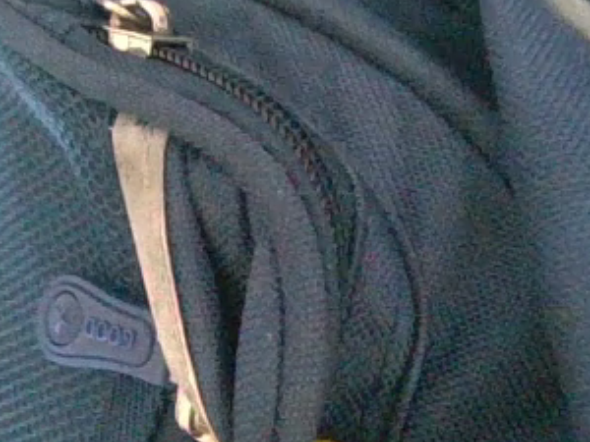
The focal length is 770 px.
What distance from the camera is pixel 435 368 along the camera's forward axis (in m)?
0.102

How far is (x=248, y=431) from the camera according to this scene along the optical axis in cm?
8.2

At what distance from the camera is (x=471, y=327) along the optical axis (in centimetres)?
10.3

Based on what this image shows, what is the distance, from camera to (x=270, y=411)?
82 millimetres

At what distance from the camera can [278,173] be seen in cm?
9.3

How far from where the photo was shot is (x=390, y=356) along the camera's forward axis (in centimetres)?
10.0
